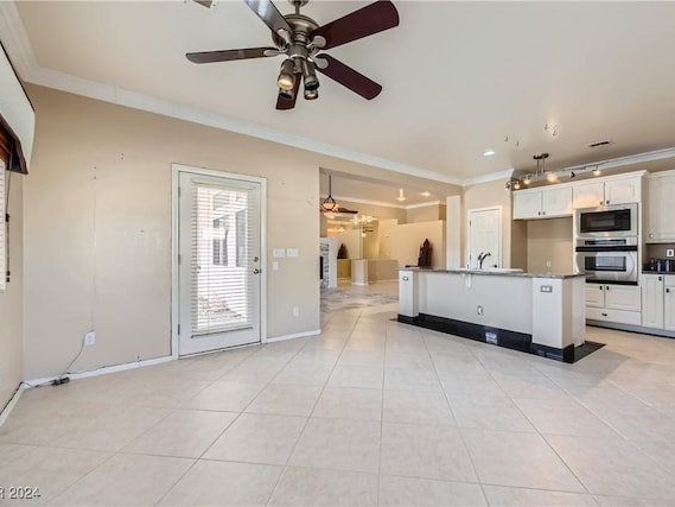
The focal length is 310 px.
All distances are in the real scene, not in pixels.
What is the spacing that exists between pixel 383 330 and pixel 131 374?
315 cm

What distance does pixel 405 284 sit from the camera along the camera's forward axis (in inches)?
208

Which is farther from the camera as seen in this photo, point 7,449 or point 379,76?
point 379,76

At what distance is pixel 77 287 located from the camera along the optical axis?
10.1 ft

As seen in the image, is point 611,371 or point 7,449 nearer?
point 7,449

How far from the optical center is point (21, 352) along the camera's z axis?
2834mm

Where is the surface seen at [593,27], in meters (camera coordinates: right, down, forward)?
(1.82, -1.60, 2.14)

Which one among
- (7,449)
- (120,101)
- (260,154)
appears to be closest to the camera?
(7,449)

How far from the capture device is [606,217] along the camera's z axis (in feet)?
15.2

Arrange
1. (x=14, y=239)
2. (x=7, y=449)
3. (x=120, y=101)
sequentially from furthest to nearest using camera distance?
(x=120, y=101) > (x=14, y=239) > (x=7, y=449)

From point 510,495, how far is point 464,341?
281 cm

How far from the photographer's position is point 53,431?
215cm

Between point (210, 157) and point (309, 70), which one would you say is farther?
point (210, 157)

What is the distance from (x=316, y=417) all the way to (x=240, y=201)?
2.71 metres

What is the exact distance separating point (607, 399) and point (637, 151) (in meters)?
4.26

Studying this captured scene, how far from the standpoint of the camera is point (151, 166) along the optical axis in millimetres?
3420

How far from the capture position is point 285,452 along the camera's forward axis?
6.08 ft

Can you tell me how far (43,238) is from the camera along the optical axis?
295cm

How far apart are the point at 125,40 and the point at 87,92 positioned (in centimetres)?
97

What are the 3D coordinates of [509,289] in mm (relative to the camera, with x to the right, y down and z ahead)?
(2214, 456, 3925)

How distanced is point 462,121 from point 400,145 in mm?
1039

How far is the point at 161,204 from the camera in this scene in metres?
3.47

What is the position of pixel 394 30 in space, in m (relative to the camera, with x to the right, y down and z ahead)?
(0.42, -1.61, 2.26)
